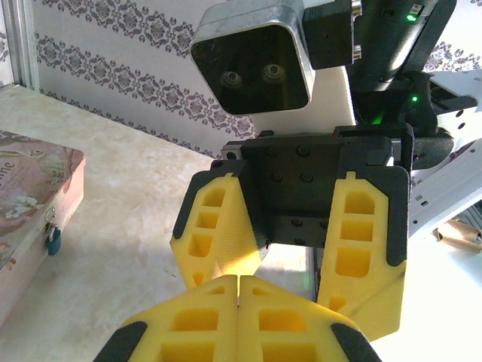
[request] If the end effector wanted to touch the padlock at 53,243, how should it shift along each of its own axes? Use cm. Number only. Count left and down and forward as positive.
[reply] (+23, +16, +23)
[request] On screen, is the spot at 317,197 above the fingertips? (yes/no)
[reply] yes
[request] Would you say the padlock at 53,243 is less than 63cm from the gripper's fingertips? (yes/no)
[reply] yes
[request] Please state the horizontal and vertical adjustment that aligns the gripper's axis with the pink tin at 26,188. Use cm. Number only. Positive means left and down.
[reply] (+26, +9)
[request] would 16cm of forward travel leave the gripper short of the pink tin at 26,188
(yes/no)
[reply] yes
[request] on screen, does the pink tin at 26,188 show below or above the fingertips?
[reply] above
